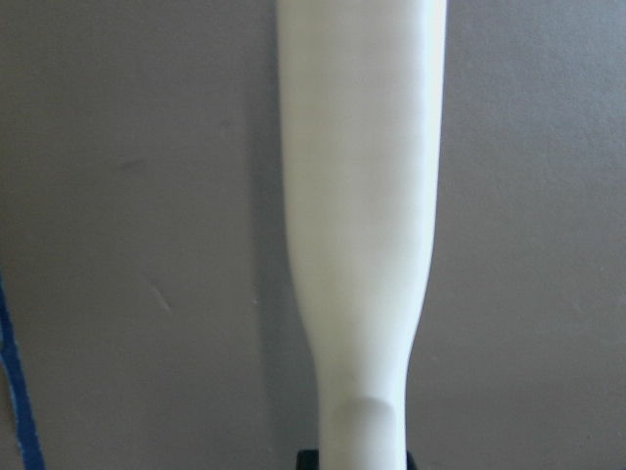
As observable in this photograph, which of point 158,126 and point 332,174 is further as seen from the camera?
point 158,126

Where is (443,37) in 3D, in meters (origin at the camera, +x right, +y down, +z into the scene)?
(0.061, -0.092, 0.213)

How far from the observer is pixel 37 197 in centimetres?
21.0

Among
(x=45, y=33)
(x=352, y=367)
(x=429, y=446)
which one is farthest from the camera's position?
(x=429, y=446)

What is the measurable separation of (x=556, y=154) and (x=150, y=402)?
256mm

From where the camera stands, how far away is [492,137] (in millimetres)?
236

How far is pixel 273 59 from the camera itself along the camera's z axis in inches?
8.31

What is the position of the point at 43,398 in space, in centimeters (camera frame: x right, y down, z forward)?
(-14.0, 8.5, 23.3)

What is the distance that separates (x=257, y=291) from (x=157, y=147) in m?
0.087

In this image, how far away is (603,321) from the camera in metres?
0.273

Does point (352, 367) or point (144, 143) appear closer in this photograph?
point (352, 367)

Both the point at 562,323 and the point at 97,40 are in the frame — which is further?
the point at 562,323

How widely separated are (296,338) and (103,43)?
0.559ft

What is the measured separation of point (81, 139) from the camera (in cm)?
20.7

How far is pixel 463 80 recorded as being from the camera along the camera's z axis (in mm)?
227

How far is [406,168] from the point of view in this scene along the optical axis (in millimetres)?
161

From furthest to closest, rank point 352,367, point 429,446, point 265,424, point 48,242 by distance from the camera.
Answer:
1. point 429,446
2. point 265,424
3. point 48,242
4. point 352,367

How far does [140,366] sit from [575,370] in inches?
10.10

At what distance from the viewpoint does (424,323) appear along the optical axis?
256mm

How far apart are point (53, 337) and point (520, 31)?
27.9cm

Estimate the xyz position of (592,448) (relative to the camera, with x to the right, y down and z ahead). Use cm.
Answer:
(18.3, 14.2, 29.5)

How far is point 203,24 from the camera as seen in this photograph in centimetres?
20.3

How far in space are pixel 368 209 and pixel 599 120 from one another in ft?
0.557
